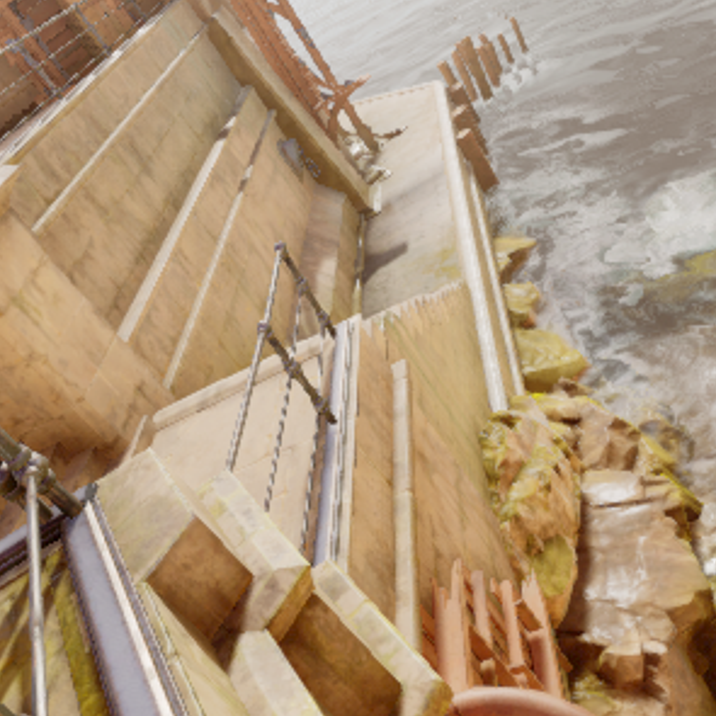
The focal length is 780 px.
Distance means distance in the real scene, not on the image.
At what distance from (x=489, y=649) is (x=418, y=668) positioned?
334cm

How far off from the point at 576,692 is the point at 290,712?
6.24m

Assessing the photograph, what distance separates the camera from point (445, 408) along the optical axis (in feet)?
27.3

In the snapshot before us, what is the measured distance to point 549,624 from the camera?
7.27m

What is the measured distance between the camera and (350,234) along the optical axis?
53.3ft

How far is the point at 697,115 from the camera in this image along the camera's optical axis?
59.1 ft

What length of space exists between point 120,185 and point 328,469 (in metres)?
6.28

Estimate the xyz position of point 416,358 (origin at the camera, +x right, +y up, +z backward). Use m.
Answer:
(0.57, 0.02, -8.13)

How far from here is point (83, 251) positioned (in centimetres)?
856

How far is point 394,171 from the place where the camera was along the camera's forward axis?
1869 cm

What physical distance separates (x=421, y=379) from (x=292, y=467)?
2675 millimetres

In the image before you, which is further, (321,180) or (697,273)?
(321,180)

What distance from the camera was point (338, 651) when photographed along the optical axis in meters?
2.39

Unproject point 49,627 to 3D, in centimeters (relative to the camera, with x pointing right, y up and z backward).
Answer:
(-86, -74, -213)

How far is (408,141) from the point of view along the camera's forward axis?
19.7 m

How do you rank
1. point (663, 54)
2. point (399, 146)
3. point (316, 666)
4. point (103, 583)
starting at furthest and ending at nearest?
point (663, 54), point (399, 146), point (316, 666), point (103, 583)

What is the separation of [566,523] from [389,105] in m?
17.3

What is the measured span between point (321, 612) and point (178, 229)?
8754 millimetres

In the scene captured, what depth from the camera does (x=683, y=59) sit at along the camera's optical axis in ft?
67.2

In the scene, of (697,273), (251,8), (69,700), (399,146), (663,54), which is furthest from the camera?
(663,54)

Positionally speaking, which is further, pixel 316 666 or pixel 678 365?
pixel 678 365

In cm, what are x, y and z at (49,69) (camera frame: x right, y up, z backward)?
(-578, 541, -1392)

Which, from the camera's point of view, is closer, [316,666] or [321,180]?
[316,666]
